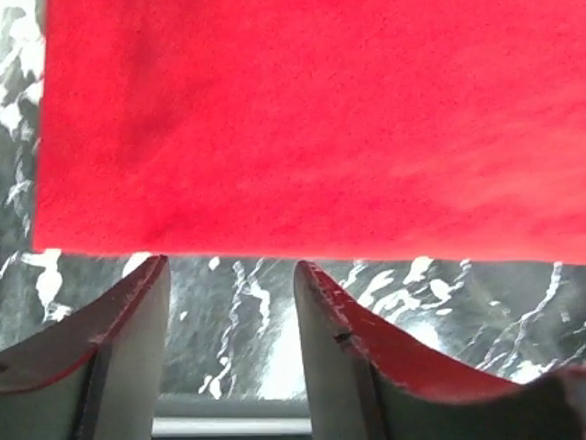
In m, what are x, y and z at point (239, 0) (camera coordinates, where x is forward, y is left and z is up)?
(0.162, 0.016, 0.066)

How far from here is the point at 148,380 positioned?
0.12m

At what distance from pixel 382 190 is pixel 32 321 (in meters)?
0.15

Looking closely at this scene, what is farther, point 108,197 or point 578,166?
point 578,166

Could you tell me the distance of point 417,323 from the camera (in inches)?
10.84

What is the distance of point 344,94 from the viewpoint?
19.1 centimetres

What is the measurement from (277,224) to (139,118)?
0.07 m

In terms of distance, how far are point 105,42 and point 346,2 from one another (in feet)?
0.25

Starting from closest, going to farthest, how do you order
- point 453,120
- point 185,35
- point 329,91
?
point 185,35, point 329,91, point 453,120

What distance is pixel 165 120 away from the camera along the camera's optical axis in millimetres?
176

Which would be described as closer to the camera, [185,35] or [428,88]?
[185,35]

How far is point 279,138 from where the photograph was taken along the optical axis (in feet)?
0.63

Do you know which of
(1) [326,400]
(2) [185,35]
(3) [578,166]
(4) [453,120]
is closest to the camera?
(1) [326,400]

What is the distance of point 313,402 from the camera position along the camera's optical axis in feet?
0.40

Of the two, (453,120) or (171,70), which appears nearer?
(171,70)

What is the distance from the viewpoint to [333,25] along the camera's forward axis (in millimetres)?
175

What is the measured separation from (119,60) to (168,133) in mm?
29

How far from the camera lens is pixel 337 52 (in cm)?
18.0

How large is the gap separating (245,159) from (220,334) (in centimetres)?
8.9

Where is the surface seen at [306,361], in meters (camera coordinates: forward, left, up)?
(0.134, -0.003, -0.034)

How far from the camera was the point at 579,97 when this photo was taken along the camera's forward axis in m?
0.22

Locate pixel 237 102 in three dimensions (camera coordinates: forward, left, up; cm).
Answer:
(18.1, 1.9, 3.9)
